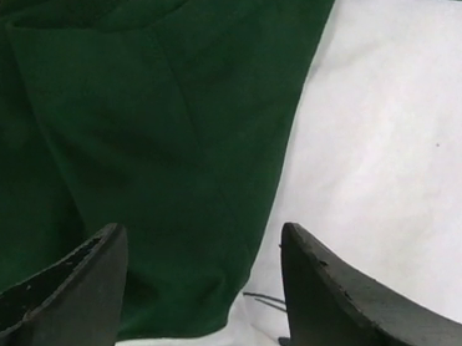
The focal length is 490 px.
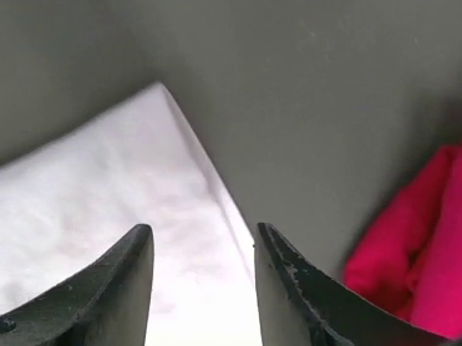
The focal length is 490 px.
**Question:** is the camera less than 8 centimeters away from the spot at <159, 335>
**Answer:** No.

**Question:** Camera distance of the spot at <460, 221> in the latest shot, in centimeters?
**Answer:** 16

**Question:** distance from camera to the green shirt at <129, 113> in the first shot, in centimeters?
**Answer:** 21

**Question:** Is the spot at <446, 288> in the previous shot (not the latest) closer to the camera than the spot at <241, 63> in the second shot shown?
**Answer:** No.

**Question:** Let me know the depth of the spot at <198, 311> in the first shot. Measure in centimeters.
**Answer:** 22

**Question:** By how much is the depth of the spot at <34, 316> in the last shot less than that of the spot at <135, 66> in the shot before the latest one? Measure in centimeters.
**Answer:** 13

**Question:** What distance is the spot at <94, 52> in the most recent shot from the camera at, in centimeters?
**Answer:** 17

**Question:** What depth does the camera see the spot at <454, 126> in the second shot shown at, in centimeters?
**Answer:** 18

